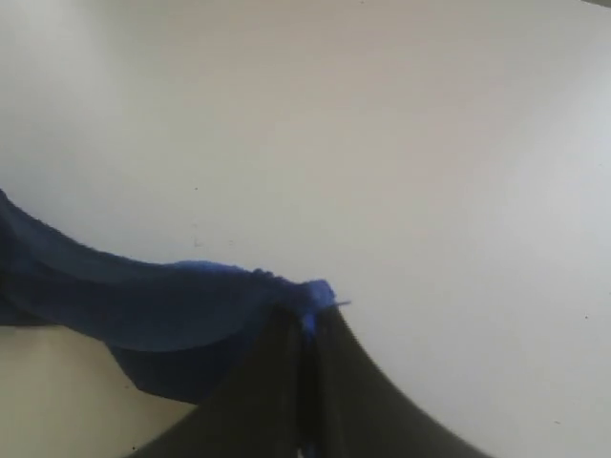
- Guess how far the spot at column 181, row 116 is from the lens.
- roughly 49.4 centimetres
- depth of the spot at column 129, row 76
- roughly 51.5 centimetres
- What's the depth to the spot at column 426, row 88?
- roughly 51.3 centimetres
- Camera-to-spot at column 193, row 97 range?
- roughly 50.4 centimetres
